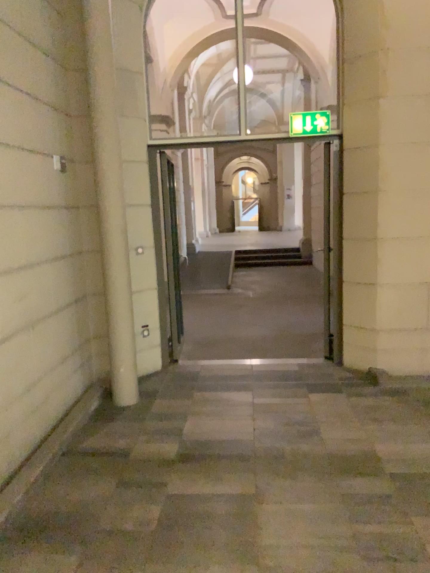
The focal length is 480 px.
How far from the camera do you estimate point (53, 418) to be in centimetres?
348

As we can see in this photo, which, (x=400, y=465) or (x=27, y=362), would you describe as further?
(x=27, y=362)

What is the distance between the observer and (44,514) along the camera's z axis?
249 centimetres

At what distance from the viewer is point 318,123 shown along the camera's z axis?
4.43 m

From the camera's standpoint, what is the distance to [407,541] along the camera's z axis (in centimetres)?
219

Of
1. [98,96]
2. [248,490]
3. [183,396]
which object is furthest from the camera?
[183,396]

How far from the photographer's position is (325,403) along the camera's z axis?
374 cm

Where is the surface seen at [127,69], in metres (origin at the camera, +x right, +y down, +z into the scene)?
(-0.66, -1.61, 3.65)

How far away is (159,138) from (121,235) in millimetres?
1357

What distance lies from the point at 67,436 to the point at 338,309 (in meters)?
2.63

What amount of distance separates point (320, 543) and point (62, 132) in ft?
11.1

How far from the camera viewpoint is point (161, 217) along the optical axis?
4.69 meters

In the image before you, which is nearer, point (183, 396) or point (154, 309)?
point (183, 396)

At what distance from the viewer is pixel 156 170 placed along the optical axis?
457cm

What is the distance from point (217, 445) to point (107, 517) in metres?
0.91

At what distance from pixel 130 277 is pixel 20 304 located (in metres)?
1.02

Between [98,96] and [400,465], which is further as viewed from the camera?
[98,96]

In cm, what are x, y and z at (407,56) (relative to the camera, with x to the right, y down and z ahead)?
(159, -184, 394)

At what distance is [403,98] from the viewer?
3.99 meters

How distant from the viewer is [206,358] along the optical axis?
16.2ft

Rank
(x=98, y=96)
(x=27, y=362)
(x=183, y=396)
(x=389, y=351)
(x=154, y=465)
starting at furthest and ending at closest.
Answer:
(x=389, y=351) → (x=183, y=396) → (x=98, y=96) → (x=27, y=362) → (x=154, y=465)

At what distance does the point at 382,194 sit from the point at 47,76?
9.43 ft

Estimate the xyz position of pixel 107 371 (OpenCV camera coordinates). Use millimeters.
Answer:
(-987, 847, 4438)
